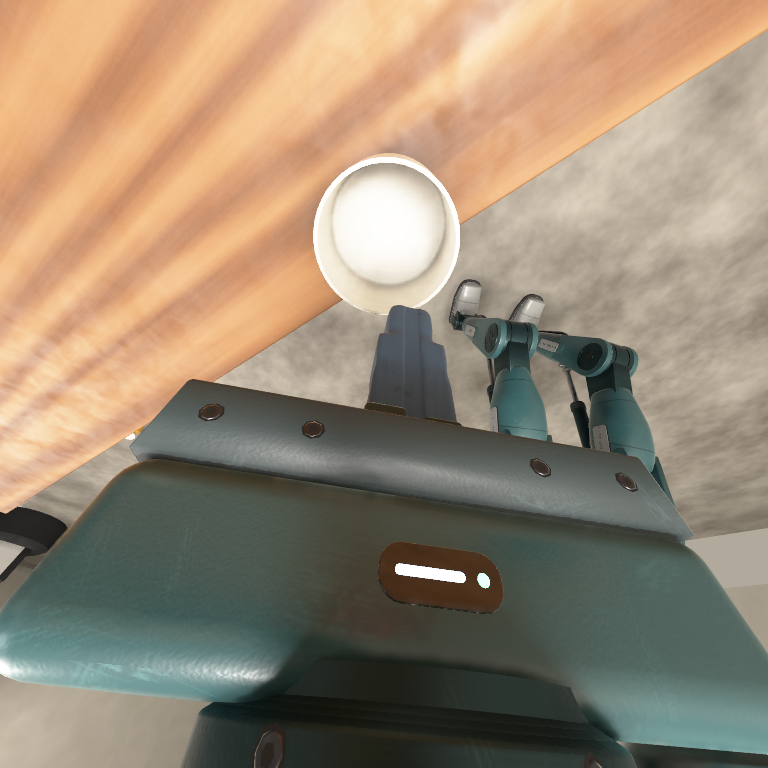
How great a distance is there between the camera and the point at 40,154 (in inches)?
8.71

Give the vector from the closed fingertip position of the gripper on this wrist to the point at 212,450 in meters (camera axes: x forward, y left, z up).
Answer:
(-0.096, 0.043, -0.043)

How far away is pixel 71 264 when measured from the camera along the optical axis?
275mm

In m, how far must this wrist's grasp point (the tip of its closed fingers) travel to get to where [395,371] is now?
0.056

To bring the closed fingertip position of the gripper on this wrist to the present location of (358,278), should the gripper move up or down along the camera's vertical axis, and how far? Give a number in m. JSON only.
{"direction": "up", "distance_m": 0.066}

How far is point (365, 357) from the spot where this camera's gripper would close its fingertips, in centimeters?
123.0

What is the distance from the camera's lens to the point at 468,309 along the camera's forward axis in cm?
111.1

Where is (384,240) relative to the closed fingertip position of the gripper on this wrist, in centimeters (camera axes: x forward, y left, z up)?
(9.9, 1.1, 9.2)

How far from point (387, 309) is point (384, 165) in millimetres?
103

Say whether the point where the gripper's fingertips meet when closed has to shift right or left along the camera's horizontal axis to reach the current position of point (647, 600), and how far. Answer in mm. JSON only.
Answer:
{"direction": "right", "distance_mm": 31}

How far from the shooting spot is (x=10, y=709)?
10.499 feet

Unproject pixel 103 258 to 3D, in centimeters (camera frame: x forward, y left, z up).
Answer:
(27.0, 26.1, 11.7)

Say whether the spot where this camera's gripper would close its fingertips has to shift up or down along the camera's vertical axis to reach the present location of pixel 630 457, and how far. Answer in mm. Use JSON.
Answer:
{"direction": "down", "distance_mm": 49}

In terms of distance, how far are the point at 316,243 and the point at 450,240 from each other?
0.098 meters

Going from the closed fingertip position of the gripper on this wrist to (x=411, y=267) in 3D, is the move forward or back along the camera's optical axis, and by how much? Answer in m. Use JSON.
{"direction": "forward", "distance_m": 0.113}

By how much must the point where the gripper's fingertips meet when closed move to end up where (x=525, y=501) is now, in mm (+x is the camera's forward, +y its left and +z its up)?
(-92, -16, -54)

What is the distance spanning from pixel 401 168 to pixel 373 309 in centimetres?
10.4

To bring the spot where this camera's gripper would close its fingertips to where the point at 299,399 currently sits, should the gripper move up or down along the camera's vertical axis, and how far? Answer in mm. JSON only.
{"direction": "down", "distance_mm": 34}

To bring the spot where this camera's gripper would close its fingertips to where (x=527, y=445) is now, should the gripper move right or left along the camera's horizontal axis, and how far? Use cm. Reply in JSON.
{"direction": "right", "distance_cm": 2.2}

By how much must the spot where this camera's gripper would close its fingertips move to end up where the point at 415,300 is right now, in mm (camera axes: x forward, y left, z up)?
(84, -14, 37)
